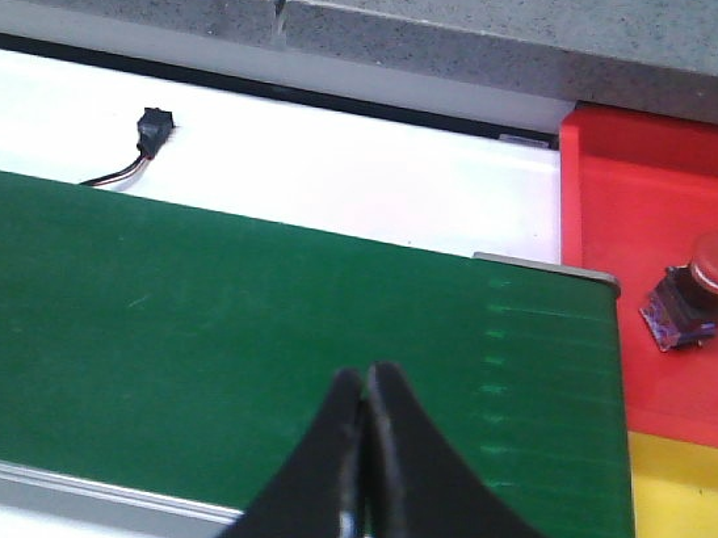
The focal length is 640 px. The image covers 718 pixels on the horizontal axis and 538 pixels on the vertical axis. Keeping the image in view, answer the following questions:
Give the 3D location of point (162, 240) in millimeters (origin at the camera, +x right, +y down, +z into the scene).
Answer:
(-104, -15, 341)

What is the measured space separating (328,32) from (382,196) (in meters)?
0.121

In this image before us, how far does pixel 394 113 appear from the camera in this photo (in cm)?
50.7

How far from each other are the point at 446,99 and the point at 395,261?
0.198m

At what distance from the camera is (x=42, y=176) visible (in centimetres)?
44.7

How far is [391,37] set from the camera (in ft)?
1.441

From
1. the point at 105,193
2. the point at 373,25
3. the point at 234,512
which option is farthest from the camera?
the point at 373,25

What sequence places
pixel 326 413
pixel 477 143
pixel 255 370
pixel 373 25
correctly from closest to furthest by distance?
pixel 326 413 < pixel 255 370 < pixel 373 25 < pixel 477 143

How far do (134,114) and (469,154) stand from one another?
25.5 cm

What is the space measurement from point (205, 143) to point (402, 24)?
0.547 ft

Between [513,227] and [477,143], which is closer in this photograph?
[513,227]

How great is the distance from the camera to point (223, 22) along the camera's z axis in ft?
1.500

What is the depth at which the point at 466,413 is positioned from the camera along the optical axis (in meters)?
0.296

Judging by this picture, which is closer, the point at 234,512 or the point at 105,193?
the point at 234,512

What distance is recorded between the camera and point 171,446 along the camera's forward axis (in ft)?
0.918

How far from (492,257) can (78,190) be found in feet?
0.753

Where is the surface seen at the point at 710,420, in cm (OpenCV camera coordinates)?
(20.1, 8.6, 37.1)

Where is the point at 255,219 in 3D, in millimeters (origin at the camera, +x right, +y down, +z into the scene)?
(-57, -27, 351)

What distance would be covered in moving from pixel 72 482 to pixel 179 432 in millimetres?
45

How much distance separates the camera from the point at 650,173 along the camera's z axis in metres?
0.483

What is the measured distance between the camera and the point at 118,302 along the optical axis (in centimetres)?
31.8

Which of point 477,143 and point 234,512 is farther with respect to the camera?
point 477,143

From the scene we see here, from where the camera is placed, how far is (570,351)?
0.317 meters
